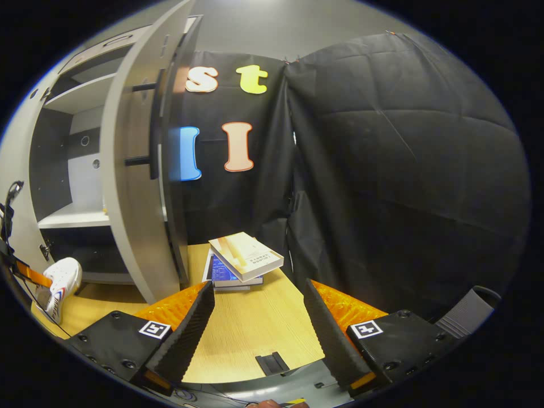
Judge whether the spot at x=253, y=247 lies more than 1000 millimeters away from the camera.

No.

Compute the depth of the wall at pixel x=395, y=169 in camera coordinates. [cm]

Close to 49.2 centimeters.

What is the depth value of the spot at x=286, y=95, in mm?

Around 945 millimeters.

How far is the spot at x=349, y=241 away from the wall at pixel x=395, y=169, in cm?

Roughly 40.5 centimeters.

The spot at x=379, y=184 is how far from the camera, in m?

Roughly 0.563 meters.

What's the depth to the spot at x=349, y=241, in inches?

29.1 inches.

